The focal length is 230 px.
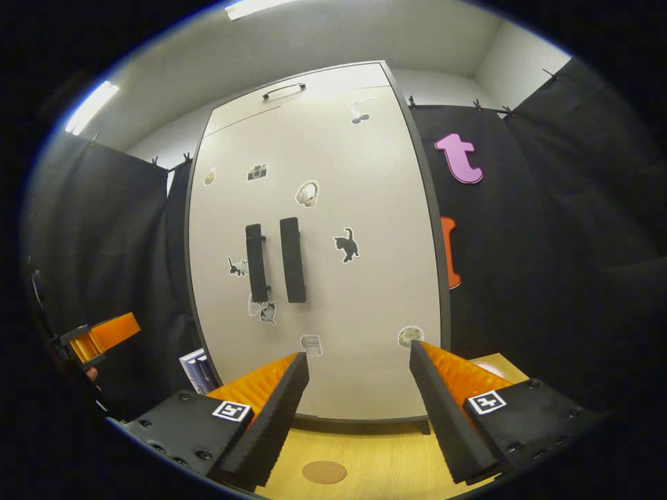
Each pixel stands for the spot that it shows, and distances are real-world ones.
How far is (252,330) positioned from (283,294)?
12.6 centimetres

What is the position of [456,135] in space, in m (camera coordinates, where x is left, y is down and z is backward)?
(-0.541, -0.595, -0.764)

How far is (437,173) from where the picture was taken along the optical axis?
0.790m

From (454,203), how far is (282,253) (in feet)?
2.368

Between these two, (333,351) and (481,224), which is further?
(481,224)

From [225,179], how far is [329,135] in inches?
9.96

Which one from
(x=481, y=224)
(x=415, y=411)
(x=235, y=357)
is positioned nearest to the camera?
(x=415, y=411)

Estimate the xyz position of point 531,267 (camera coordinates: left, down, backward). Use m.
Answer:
(-0.837, 0.076, -0.660)

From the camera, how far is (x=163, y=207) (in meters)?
1.023

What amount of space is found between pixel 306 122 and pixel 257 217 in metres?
0.249

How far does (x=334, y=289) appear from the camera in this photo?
1.239 feet

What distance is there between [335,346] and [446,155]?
2.974 ft

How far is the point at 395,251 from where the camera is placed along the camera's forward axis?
1.155 feet

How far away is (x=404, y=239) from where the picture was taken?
0.349m

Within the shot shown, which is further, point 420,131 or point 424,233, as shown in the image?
point 420,131

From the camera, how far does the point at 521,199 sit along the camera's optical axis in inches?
26.61

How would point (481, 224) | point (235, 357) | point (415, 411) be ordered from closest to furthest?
1. point (415, 411)
2. point (235, 357)
3. point (481, 224)

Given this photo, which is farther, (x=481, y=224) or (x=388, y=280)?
(x=481, y=224)

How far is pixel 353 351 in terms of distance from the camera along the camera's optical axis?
14.54 inches

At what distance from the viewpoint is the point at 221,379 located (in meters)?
0.442

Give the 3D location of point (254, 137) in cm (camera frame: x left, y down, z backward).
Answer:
(18.5, -29.2, -42.5)

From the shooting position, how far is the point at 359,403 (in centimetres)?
36.7

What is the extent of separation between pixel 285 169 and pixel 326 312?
0.316 meters
